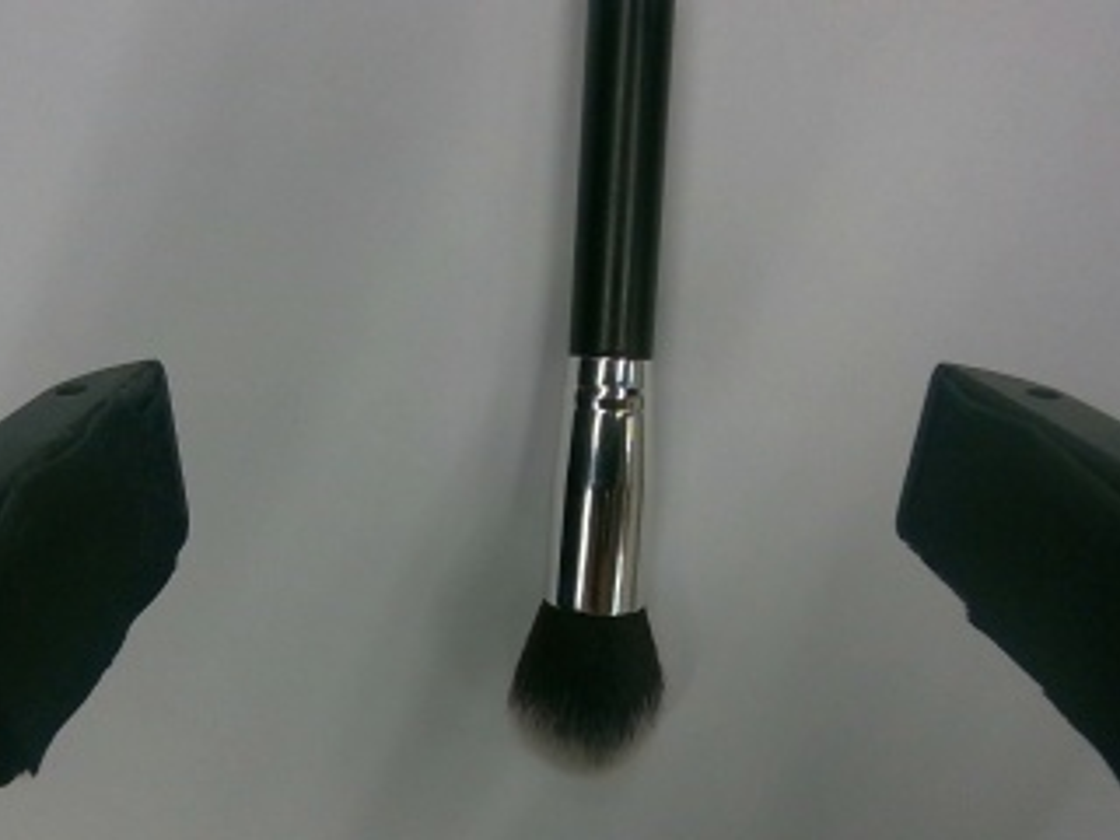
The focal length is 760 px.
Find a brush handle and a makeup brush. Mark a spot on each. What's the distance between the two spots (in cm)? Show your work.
Brush handle: at (628, 71), depth ≈ 14.2 cm
Makeup brush: at (589, 684), depth ≈ 14.8 cm
Gap across the image ≈ 11.7 cm
Depth gap = 14.8 − 14.2 = 0.6 cm
Distance = √(gap across the image² + depth gap²) = √(11.7² + 0.6²) = 11.7 cm
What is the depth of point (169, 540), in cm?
8.4
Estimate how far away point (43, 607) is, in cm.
6.5
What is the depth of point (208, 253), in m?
0.165
